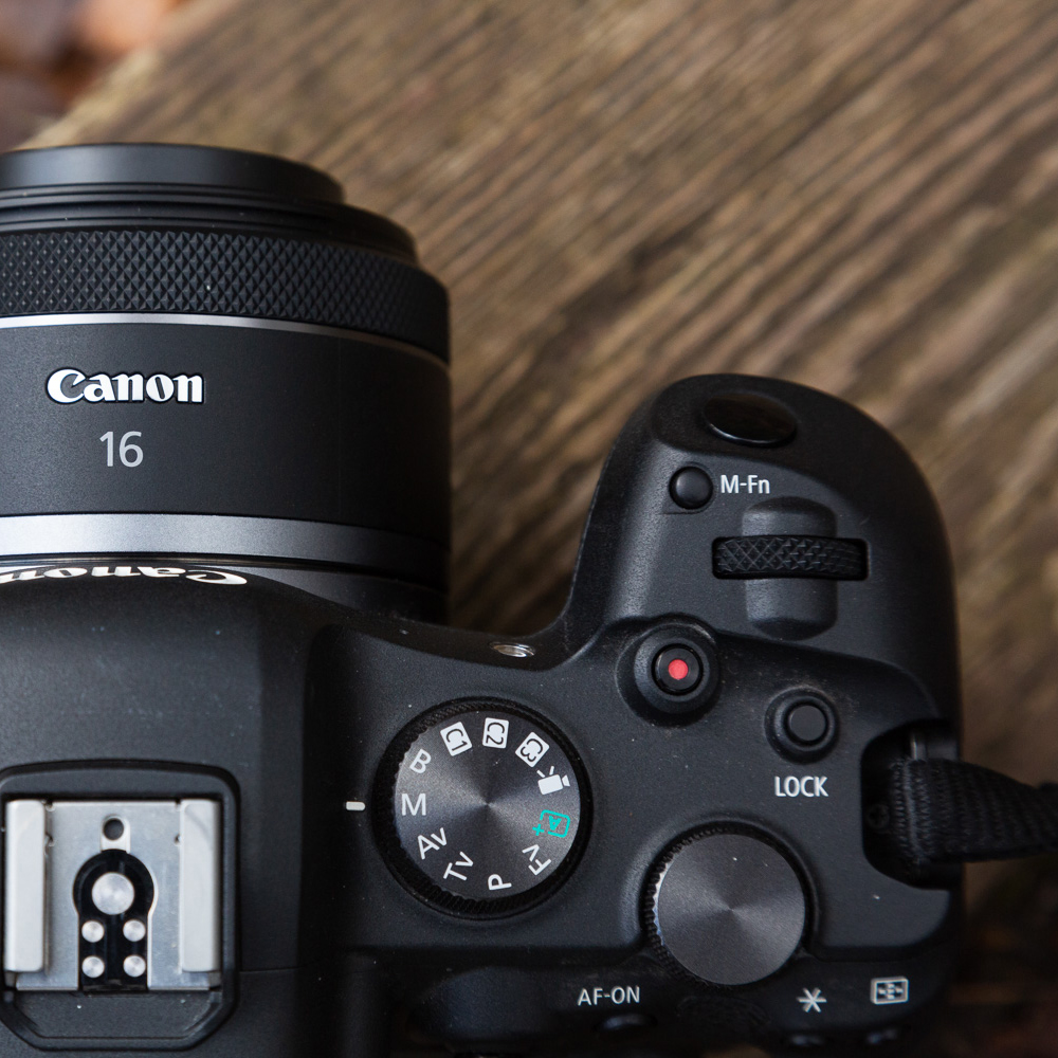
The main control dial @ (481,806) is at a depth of 8.8in.
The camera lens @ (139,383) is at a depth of 9.1in.
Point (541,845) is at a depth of 8.9in.
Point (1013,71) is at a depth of 12.6in.
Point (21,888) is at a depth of 8.3in.
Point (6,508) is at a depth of 9.1in.
